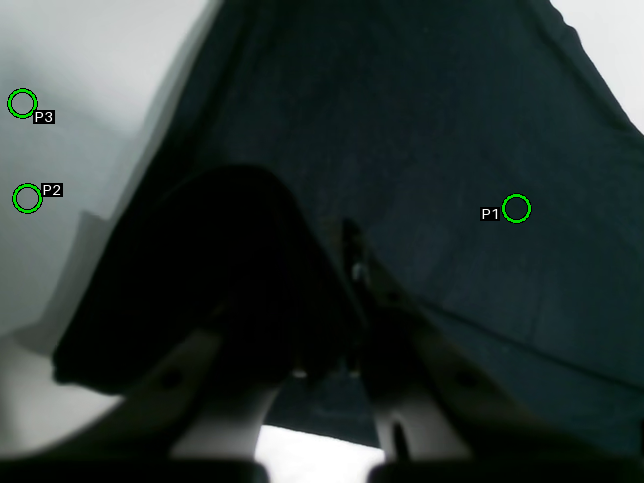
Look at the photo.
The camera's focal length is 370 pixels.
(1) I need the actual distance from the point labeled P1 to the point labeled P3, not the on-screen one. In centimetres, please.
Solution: 29.1 centimeters
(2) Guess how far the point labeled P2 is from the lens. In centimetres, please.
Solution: 12.2 centimeters
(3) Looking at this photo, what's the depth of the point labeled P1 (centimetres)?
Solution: 27.4 centimeters
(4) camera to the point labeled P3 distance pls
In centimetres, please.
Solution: 12.1 centimeters
